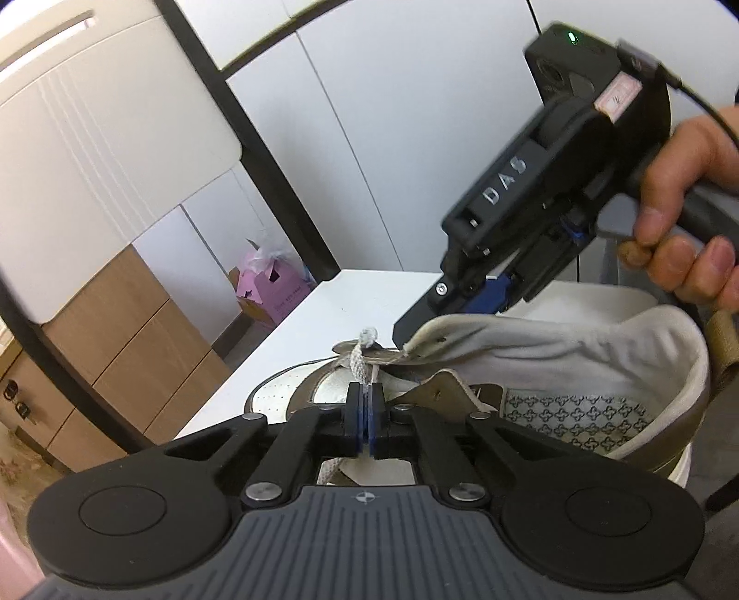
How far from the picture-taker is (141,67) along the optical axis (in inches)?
9.77

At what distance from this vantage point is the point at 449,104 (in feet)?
1.396

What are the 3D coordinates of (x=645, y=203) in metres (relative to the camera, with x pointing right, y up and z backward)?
(0.122, 0.046, -0.109)

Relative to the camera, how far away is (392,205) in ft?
2.025

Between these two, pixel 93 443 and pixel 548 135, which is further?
pixel 93 443

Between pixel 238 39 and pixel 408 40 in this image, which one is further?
pixel 238 39

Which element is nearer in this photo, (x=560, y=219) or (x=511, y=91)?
(x=560, y=219)

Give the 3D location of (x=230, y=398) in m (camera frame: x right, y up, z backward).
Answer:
(-0.139, -0.092, -0.332)

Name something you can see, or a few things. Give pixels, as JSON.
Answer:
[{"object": "white lace", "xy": [357, 364]}]

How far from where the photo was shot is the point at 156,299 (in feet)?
1.892

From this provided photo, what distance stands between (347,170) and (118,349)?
541 mm

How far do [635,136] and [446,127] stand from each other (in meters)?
0.400

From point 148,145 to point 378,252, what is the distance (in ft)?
1.690

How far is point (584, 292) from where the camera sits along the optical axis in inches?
9.69

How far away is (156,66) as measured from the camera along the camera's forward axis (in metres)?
0.259

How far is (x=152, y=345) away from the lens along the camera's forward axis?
572 millimetres

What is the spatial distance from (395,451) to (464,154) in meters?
0.488

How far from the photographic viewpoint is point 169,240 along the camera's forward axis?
999 mm
